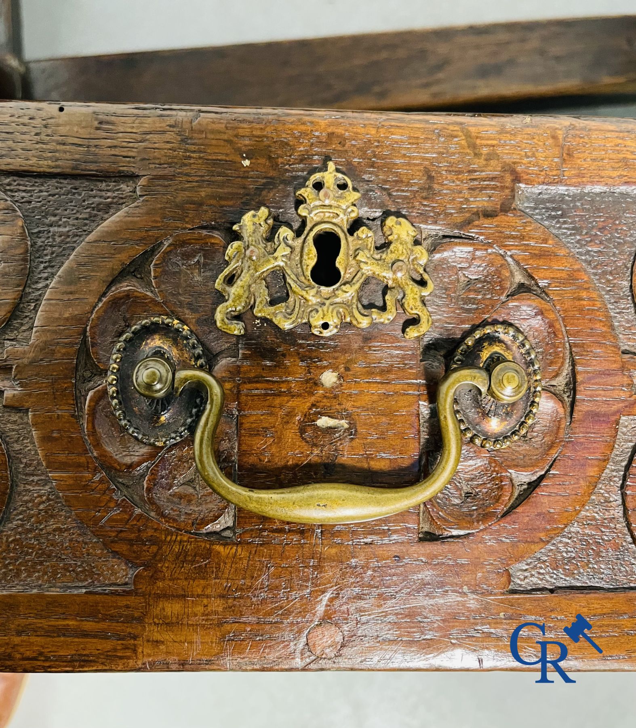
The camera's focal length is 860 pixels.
camera to the brass hardware @ column 336, row 493 distance pls
In centimeters, please. 26.3 cm
please estimate depth for the keyhole @ column 326, row 258
In centimeters, please. 28.2 cm
If I drew a straight line from the ornate keyhole plate @ column 325, row 265 to the keyhole @ column 326, row 258, how long would it be? In centimeters, please. 0.2 cm
Say whether the ornate keyhole plate @ column 325, row 265 is located less than 10 cm from the camera that shot this. Nope
Quick one: depth of the spot at column 124, row 150? In centimeters, please. 27.5 cm
